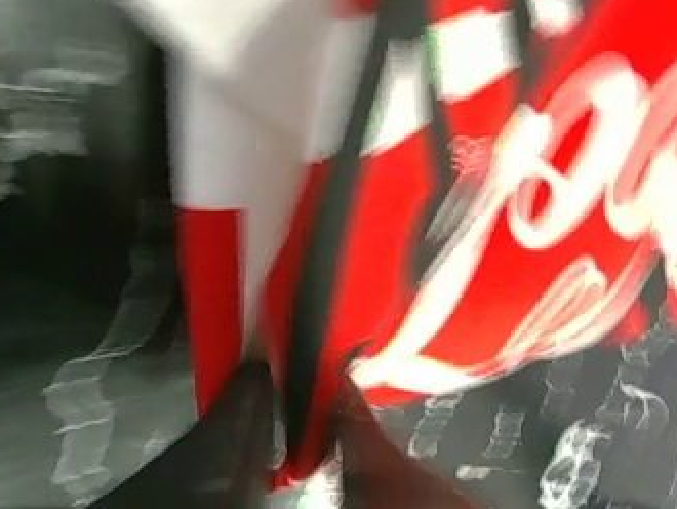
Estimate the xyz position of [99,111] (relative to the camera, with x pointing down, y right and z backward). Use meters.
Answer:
(-0.022, -0.038, -0.126)

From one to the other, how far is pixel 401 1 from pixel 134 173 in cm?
5.4

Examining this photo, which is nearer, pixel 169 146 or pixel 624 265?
pixel 169 146

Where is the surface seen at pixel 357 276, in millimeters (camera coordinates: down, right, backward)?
(4, 3, -146)

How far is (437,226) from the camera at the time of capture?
0.151m

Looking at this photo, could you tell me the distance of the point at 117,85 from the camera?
4.97 inches

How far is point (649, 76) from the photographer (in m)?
0.163

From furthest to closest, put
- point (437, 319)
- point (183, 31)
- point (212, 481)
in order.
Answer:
point (437, 319)
point (183, 31)
point (212, 481)

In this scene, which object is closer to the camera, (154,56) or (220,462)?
(220,462)

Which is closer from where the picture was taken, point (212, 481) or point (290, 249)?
point (212, 481)

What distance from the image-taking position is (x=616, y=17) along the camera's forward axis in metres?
0.159

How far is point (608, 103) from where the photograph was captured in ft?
0.526

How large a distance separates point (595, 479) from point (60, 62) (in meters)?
0.237

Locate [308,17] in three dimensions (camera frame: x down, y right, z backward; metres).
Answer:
(-0.038, -0.005, -0.131)

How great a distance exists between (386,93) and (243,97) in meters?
0.026

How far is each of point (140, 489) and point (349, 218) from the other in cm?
7.0

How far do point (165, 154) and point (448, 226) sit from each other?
0.177 feet

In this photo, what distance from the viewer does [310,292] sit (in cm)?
14.2

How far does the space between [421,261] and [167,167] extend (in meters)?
0.050

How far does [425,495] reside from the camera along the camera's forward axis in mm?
87

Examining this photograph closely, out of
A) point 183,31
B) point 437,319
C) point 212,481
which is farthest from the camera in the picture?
point 437,319

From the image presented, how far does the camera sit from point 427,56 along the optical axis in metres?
0.143

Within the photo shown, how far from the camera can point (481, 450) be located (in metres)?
0.231
